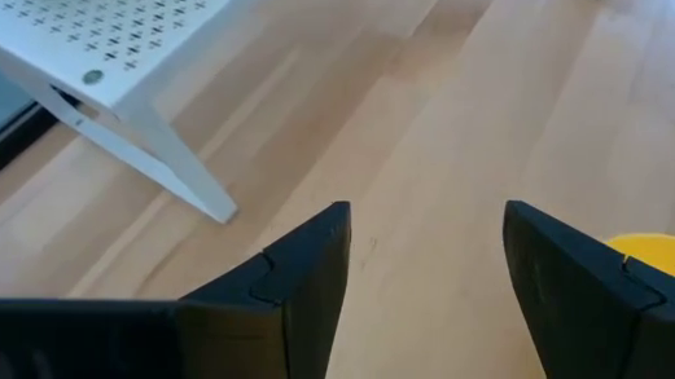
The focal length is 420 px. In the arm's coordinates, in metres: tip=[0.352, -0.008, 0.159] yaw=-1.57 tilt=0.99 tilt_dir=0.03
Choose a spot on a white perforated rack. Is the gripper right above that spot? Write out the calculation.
White perforated rack: at (154, 3)
Where the gripper would land: (411, 352)
Error right in the picture ≈ -0.133 m
Error up in the picture ≈ 0.149 m
Picture right, in the arm's axes = (cos(yaw), sin(yaw)) = (cos(-1.57), sin(-1.57)) = (0.001, -1.000)
Picture up, in the arm's axes = (-sin(yaw), cos(yaw)) = (1.000, 0.001)
Move = error right × picture right + error up × picture up = -0.133 × (0.001, -1.000) + 0.149 × (1.000, 0.001) = (0.149, 0.133) m
New position = tip + move = (0.352, -0.008) + (0.149, 0.133) = (0.501, 0.125) m
Distance to move = √(0.149² + 0.133²) = 0.200 m
Lined up (within 0.02 m)? 0.200 ≥ 0.02, so no
